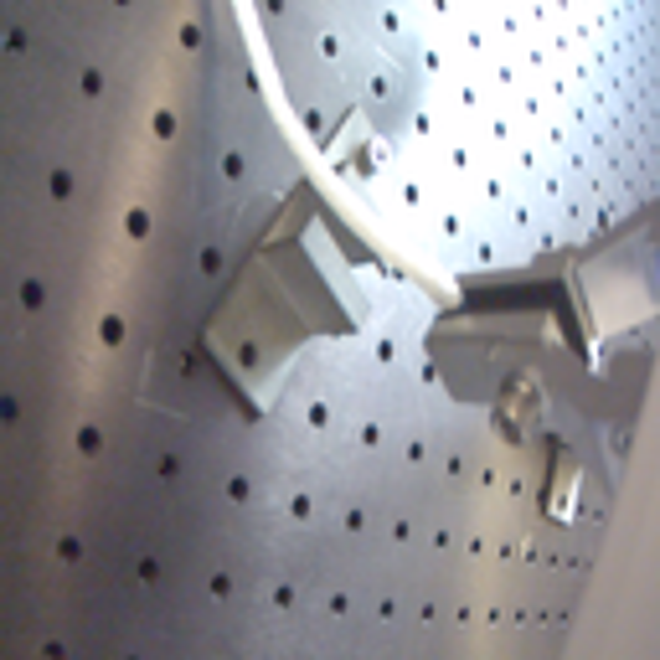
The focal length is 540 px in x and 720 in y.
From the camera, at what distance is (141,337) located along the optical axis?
151mm

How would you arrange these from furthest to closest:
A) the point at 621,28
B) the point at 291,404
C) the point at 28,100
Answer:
the point at 621,28 → the point at 291,404 → the point at 28,100

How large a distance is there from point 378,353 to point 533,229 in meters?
0.103

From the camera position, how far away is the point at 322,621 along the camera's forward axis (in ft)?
0.612

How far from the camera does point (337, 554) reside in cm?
19.1

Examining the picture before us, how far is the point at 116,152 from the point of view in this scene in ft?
0.477

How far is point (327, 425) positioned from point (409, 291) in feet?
0.176

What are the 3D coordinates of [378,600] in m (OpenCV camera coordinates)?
(0.017, 0.078, 0.202)

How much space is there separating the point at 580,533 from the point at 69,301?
0.935ft

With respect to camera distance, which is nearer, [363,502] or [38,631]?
[38,631]

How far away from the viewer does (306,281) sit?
16.1cm

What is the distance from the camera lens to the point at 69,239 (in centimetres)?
13.8

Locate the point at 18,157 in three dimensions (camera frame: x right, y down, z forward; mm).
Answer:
(-87, -37, 129)

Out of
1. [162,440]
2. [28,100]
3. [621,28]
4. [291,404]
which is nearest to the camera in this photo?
[28,100]

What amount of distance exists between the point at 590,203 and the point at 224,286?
23.5 cm

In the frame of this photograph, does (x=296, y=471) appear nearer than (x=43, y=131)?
No

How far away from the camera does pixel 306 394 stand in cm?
18.4

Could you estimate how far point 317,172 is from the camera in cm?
14.6

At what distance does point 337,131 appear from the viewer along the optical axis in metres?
0.188

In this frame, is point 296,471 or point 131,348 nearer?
point 131,348

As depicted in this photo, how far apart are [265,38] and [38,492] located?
0.130 m

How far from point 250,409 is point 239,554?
0.036 m

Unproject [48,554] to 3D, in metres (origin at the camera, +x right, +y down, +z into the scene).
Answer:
(-0.080, 0.047, 0.134)
